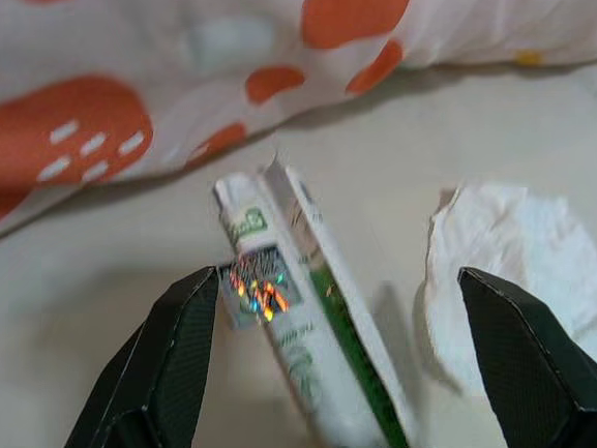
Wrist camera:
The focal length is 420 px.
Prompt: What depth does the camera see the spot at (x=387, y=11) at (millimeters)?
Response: about 135 millimeters

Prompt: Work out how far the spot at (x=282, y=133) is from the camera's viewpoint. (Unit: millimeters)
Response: about 189 millimeters

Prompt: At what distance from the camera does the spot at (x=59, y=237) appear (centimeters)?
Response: about 14.4 centimeters

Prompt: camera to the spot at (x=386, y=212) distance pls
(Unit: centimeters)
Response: about 17.9 centimeters

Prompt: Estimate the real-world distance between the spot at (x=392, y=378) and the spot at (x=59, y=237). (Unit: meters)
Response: about 0.118 meters

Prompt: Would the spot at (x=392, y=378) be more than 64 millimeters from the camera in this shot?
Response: yes

